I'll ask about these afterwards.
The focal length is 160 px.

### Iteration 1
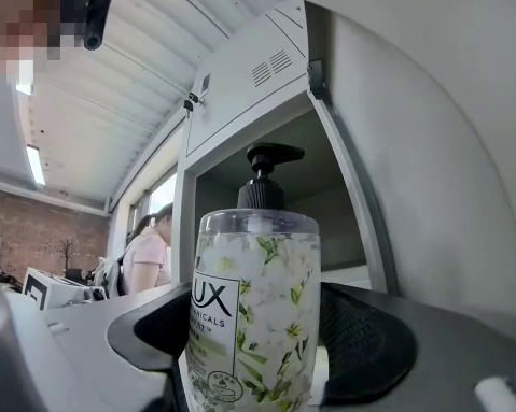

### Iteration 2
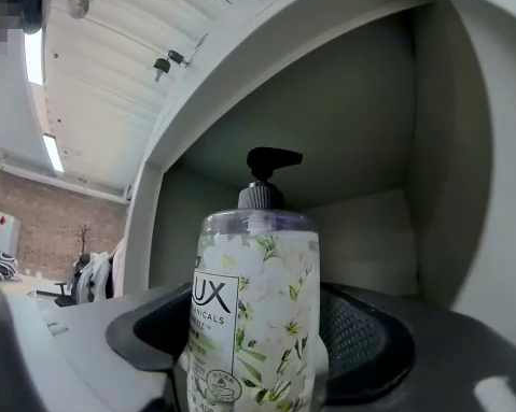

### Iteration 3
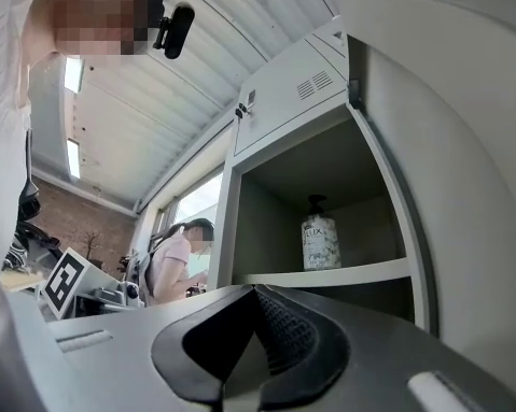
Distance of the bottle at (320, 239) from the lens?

26.8 centimetres

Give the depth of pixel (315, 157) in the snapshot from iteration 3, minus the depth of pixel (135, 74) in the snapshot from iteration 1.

-74.6 centimetres

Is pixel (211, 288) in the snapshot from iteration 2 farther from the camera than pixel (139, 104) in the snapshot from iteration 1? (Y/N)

N

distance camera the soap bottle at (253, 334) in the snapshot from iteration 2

5.7 centimetres

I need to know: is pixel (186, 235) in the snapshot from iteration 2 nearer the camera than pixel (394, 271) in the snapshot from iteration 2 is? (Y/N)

Y

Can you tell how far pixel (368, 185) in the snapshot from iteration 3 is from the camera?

40.5 centimetres

